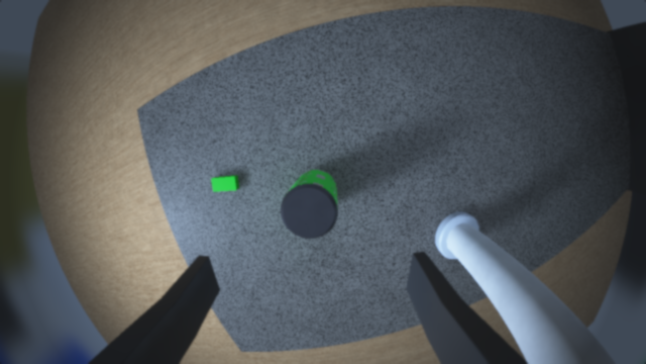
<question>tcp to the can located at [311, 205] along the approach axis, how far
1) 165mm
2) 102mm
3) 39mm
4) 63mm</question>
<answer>1</answer>
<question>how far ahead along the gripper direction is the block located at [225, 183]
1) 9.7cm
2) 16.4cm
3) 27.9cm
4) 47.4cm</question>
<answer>3</answer>
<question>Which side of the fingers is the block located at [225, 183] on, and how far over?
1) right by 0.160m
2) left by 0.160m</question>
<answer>2</answer>
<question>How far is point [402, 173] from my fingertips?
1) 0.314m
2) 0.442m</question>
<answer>1</answer>
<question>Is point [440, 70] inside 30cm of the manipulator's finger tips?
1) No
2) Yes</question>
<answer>1</answer>
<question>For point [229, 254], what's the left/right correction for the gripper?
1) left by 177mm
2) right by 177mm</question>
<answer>1</answer>
